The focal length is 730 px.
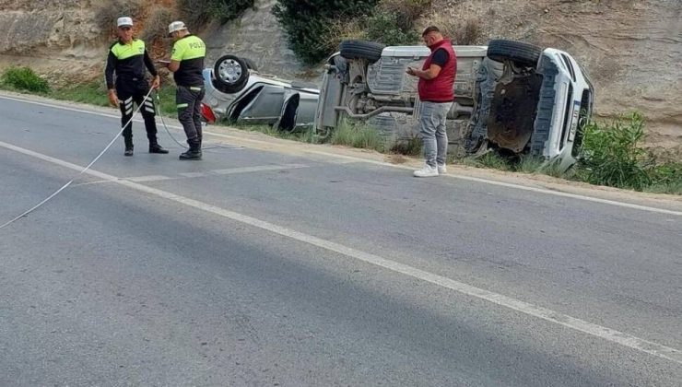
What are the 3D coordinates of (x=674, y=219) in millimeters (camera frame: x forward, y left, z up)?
(6699, -3053, -241)

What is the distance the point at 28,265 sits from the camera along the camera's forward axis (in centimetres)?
509

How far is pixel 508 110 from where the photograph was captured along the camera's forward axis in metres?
9.81

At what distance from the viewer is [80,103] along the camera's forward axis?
21453 millimetres

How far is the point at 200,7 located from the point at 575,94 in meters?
19.3

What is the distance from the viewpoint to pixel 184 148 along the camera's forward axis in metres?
10.8

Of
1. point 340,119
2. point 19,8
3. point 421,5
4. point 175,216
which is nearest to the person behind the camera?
point 175,216

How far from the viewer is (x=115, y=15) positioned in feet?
93.8

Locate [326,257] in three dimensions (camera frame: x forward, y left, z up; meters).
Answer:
(5.30, 0.10, -0.46)

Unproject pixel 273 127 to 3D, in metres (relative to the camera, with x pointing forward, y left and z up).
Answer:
(14.18, 1.31, 1.28)

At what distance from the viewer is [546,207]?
7.09 meters

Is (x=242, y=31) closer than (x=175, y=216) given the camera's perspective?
No

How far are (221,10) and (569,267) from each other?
70.7 ft

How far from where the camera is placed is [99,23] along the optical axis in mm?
28844

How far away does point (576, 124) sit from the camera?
973cm

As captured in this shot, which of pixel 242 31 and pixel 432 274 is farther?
pixel 242 31

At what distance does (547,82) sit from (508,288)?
5470 millimetres

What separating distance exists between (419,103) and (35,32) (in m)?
25.1

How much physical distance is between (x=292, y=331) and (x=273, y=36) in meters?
19.8

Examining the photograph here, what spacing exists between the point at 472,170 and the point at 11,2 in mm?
30883

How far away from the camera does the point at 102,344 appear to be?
3832 millimetres

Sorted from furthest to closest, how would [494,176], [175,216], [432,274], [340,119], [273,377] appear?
[340,119] → [494,176] → [175,216] → [432,274] → [273,377]

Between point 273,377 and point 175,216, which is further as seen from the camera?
point 175,216
